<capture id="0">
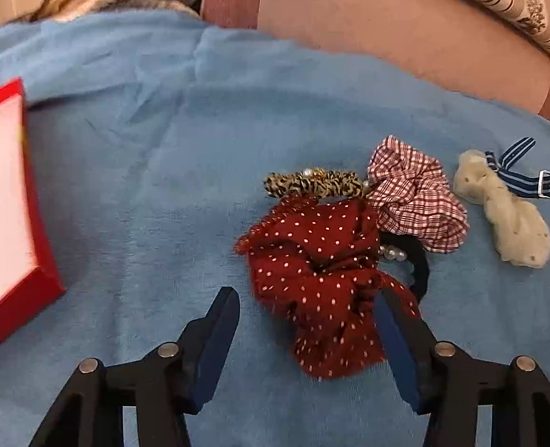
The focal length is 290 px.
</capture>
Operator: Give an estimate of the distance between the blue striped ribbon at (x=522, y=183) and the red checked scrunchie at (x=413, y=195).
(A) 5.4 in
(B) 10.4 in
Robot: (A) 5.4 in
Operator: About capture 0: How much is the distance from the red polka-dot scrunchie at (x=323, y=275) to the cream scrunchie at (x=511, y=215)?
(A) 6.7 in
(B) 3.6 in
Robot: (A) 6.7 in
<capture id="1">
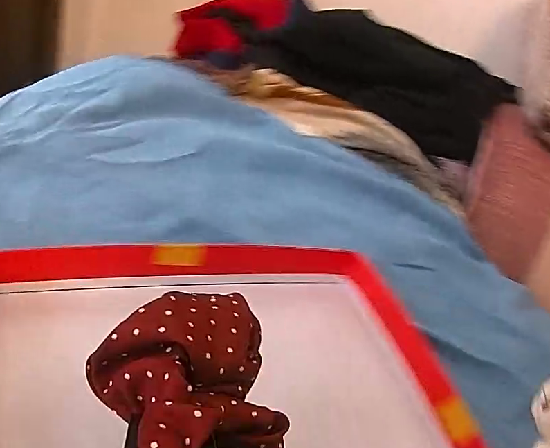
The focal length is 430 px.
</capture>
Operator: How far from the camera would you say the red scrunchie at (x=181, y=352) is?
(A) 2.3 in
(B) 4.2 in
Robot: (B) 4.2 in
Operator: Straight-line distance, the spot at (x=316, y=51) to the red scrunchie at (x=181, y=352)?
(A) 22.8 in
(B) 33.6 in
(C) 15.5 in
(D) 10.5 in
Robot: (A) 22.8 in
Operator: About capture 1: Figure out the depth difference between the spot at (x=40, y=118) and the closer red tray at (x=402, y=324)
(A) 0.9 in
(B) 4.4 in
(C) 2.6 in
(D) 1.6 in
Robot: (B) 4.4 in
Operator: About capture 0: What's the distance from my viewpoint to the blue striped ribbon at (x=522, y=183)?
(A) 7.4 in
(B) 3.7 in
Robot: (A) 7.4 in
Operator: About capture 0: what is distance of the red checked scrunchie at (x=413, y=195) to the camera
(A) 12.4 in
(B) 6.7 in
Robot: (B) 6.7 in
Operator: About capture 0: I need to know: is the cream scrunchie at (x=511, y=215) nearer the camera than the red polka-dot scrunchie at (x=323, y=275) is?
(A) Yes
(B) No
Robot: (B) No
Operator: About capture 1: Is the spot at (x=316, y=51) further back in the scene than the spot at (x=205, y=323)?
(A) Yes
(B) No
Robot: (A) Yes
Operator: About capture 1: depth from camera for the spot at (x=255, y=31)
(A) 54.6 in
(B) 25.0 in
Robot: (B) 25.0 in
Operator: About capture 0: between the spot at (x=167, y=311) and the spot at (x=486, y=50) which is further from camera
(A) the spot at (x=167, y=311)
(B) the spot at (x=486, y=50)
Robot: (B) the spot at (x=486, y=50)
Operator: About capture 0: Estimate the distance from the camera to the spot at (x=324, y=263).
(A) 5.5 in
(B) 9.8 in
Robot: (A) 5.5 in
